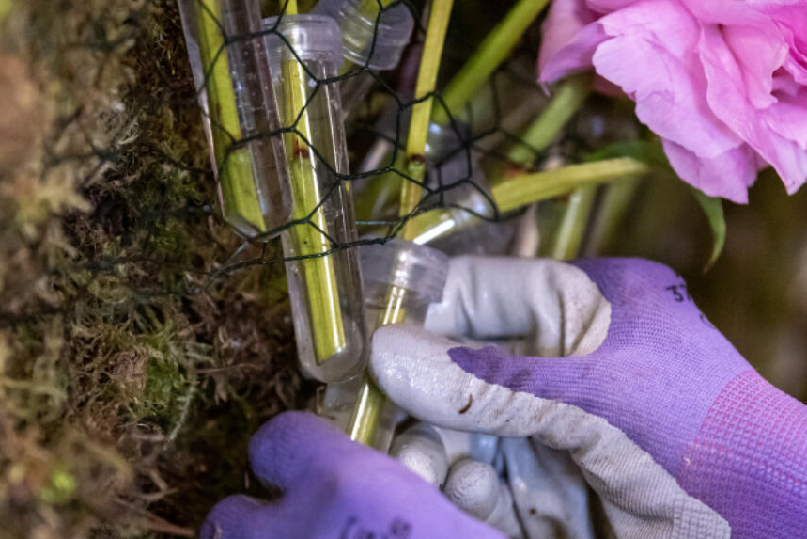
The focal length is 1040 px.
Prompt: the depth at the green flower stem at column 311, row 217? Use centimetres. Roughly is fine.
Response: 32 cm

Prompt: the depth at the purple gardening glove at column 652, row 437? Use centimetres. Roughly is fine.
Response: 32 cm

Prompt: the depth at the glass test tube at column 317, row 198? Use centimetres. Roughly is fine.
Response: 33 cm

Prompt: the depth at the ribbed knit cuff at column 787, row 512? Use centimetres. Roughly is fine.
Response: 31 cm

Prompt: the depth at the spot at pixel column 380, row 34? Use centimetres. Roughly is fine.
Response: 35 cm

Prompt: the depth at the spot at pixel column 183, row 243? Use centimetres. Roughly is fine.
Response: 34 cm

